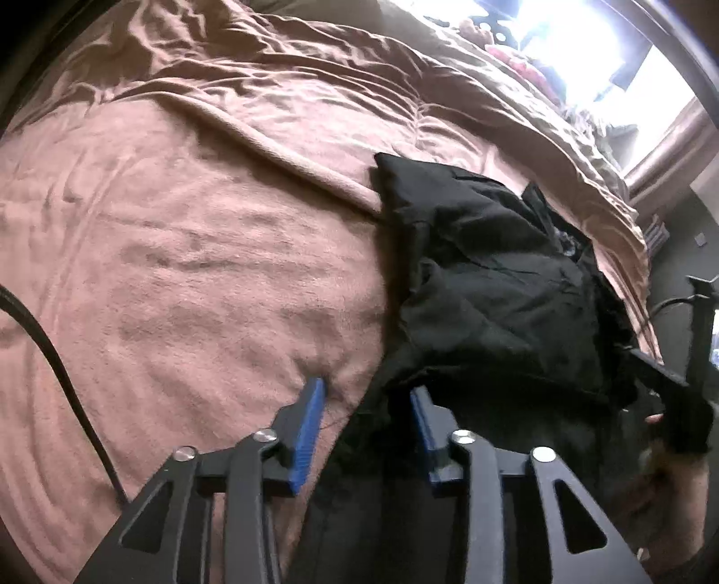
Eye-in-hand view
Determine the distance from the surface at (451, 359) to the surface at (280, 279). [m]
0.089 m.
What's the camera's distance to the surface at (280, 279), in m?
0.133 m.
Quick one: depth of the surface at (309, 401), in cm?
9.6 cm.
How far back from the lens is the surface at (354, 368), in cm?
12.5 cm.
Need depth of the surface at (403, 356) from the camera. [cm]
11.0 cm.
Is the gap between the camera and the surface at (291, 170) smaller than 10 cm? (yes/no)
No.
